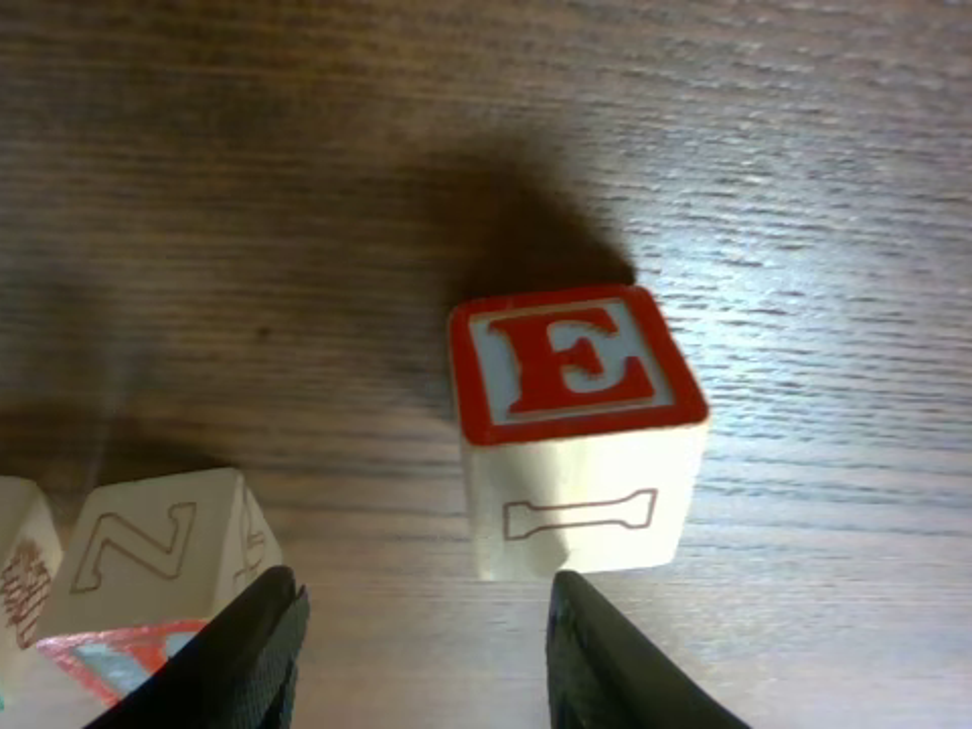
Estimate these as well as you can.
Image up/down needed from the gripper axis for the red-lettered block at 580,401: up
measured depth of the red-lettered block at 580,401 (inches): 3.4
